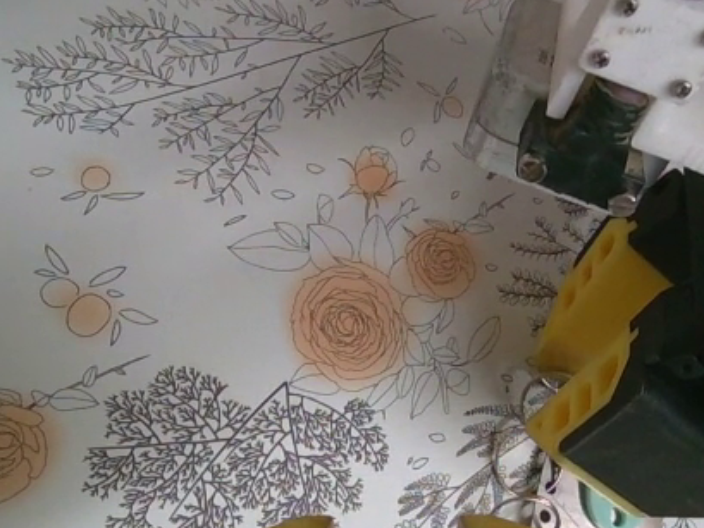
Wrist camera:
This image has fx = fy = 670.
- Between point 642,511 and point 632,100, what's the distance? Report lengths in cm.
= 11.6
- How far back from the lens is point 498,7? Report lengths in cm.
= 28.6
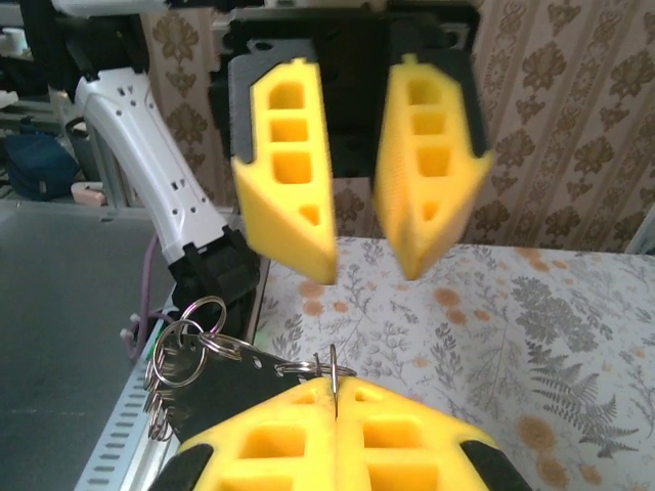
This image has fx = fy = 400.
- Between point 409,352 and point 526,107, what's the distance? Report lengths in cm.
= 44.5
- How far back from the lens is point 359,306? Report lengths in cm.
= 56.9
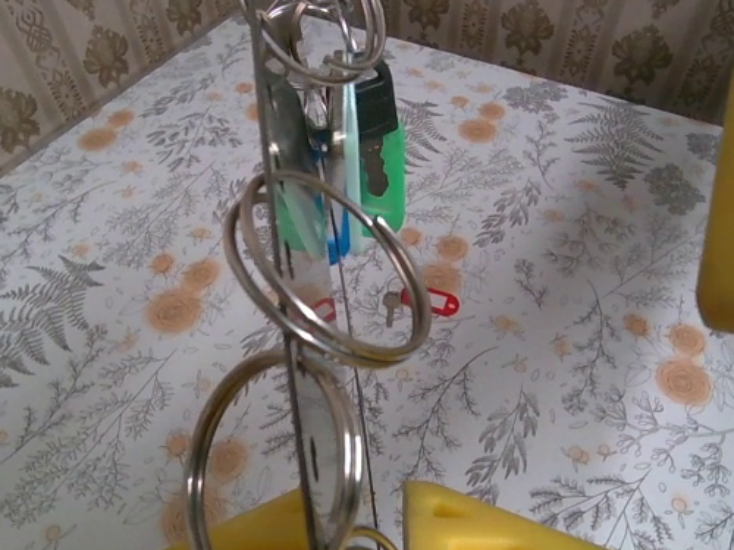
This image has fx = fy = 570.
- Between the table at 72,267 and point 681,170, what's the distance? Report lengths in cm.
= 59.0
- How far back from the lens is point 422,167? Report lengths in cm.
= 58.3
